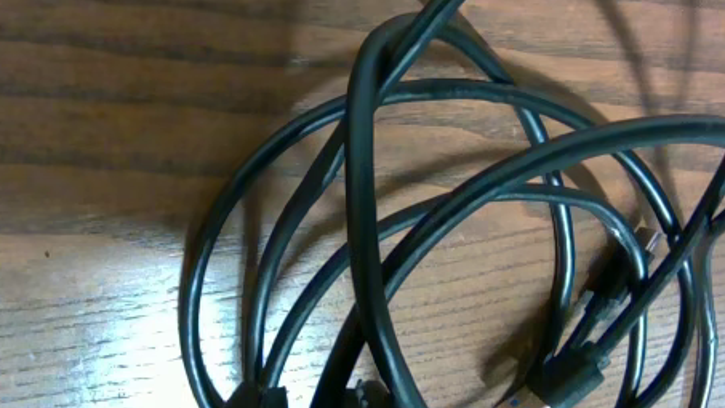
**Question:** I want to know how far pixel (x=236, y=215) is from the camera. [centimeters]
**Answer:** 12.0 centimeters.

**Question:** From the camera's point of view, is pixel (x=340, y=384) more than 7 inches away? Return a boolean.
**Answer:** False

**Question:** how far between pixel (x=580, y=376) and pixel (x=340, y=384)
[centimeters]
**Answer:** 9.8 centimeters.

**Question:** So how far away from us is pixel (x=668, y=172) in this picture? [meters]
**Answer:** 0.173 meters.

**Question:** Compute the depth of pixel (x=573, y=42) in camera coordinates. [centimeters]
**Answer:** 14.6 centimeters.

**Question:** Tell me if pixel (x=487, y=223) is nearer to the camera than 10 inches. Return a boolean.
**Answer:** True

